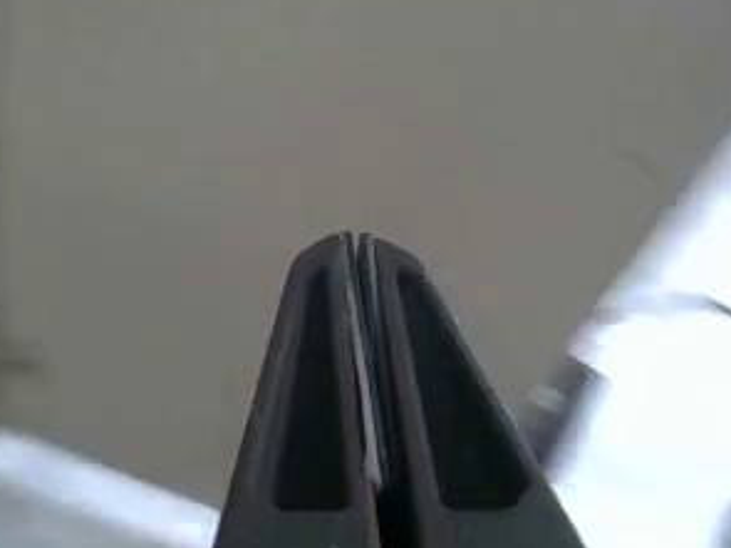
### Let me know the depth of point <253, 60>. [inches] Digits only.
16.3

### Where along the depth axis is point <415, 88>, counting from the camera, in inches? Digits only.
16.0

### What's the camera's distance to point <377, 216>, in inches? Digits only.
17.9

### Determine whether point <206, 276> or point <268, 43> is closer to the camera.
point <268, 43>

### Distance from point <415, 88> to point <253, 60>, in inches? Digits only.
3.3

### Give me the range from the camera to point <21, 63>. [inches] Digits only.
17.8

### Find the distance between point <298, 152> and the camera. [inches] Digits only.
17.4

